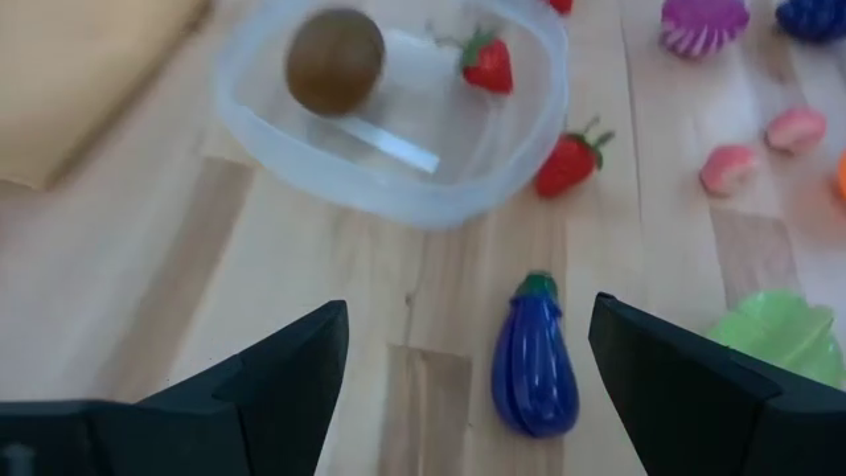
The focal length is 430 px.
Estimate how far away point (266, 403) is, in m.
0.065
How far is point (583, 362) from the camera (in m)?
0.204
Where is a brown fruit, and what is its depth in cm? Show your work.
Location: (336, 53)
Edges: (293, 40), (375, 81)
Apparent span = √((375 − 293)² + (81 − 40)²) = 92 px
Physical span ≈ 4.6 cm
Distance from the camera = focal length × physical span / apparent span = 430 × 4.6 / 92 = 21.5 cm
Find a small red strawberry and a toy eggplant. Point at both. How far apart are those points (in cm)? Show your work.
Small red strawberry: at (574, 159), depth ≈ 22.8 cm
Toy eggplant: at (533, 378), depth ≈ 16.9 cm
Difference across the image ≈ 10.5 cm
Depth difference = 22.8 − 16.9 = 5.9 cm
Straight-line distance = √(difference across the image² + depth difference²) = √(10.5² + 5.9²) = 12.0 cm
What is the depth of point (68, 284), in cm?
20.0
